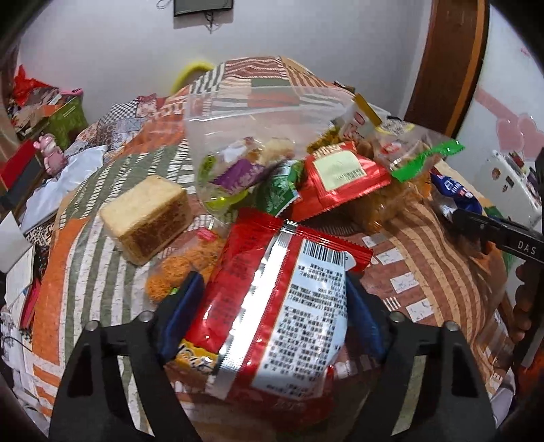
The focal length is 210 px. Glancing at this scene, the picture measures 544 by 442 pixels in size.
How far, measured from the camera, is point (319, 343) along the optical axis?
77mm

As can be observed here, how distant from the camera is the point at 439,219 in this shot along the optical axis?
172mm

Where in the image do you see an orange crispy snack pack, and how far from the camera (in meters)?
(183, 268), 0.132 meters

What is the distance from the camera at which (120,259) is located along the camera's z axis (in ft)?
0.484

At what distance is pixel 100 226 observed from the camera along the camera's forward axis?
6.41 inches

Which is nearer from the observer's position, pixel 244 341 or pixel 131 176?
pixel 244 341

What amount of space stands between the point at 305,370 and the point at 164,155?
29.6 cm

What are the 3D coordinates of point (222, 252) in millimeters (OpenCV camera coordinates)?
(-28, 18, 112)

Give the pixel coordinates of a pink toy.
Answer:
[51, 156]

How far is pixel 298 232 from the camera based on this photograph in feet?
0.395

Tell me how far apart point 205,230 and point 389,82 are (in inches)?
91.72

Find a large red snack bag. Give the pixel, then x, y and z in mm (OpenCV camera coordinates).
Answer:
[272, 292], at (0, 33, 91)

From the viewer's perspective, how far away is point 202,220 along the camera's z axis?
0.183 meters

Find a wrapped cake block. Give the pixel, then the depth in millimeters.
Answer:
(146, 217), 139 millimeters

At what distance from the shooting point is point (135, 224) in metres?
0.132

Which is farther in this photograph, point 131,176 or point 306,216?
point 131,176

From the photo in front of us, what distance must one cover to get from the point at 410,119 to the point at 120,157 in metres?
2.524

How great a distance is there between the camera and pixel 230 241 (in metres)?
0.115

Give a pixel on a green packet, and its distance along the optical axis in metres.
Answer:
[277,193], 0.145 metres

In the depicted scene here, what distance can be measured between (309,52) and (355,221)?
1.703 metres

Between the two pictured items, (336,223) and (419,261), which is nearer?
(419,261)

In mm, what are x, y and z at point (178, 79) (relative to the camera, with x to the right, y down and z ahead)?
(-680, -1013, 1147)

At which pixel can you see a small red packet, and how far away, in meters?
(340,177), 0.149 meters
